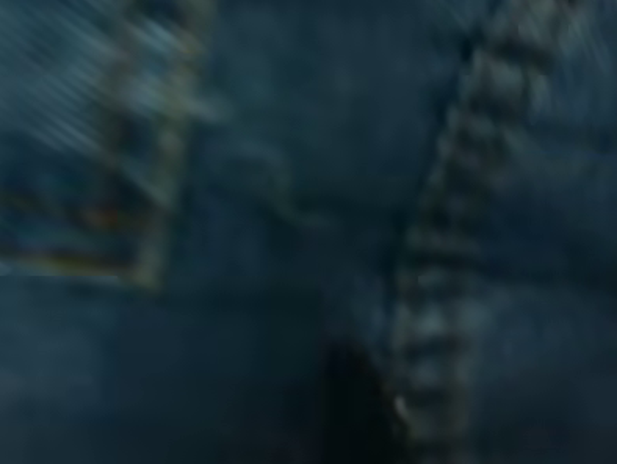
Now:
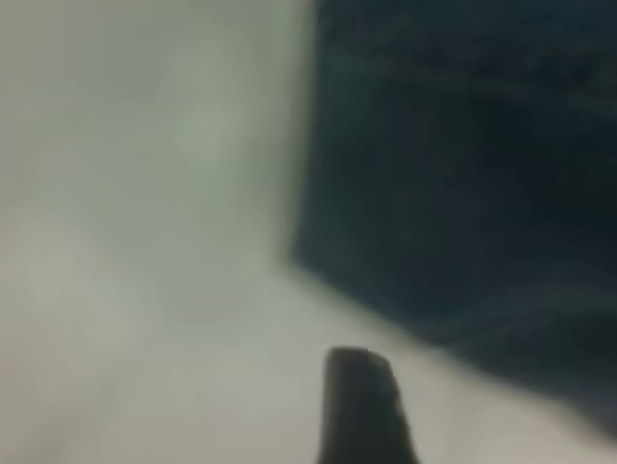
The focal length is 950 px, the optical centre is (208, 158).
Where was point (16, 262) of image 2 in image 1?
out of view
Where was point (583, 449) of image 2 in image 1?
out of view
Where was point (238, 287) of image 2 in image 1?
out of view
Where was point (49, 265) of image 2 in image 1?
out of view
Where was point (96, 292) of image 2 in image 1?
out of view
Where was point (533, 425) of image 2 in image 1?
out of view
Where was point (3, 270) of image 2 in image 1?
out of view
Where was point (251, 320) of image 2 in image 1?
out of view
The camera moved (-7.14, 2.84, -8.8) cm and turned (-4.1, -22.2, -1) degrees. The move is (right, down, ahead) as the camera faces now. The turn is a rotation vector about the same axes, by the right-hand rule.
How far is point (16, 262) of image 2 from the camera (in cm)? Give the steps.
In image 1: out of view, so can't triangulate
Depth by eye: about 28.8 cm
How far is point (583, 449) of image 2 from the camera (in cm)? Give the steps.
In image 1: out of view, so can't triangulate
Depth by eye: about 27.0 cm
